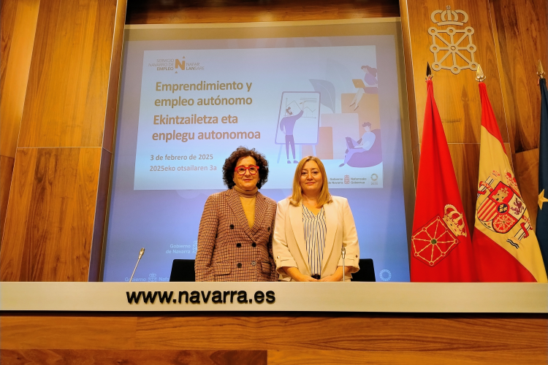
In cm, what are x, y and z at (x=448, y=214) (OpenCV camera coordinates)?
(128, 24, 292)

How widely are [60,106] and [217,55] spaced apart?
1541 mm

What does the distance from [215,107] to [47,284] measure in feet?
9.47

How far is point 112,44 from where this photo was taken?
379cm

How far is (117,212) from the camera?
3.69 metres

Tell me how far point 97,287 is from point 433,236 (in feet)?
7.88

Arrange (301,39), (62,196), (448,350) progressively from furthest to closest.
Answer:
(301,39), (62,196), (448,350)

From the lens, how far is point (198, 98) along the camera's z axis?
153 inches

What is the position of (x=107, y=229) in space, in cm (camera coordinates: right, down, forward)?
(-152, 43, 365)

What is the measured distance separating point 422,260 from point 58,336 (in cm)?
242

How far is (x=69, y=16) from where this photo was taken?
153 inches

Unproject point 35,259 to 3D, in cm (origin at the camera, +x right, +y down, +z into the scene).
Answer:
(-197, 64, 330)

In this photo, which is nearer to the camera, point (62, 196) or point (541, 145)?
point (541, 145)

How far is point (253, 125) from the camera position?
383cm

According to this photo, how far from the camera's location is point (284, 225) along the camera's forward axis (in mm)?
2455

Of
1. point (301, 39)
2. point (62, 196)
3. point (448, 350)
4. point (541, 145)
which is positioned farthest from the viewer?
point (301, 39)

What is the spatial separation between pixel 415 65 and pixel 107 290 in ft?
10.8

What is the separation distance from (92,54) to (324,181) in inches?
104

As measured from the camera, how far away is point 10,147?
3623mm

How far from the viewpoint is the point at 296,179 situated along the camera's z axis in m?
2.59

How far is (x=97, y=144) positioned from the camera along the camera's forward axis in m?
3.55

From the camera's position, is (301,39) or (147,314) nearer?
(147,314)
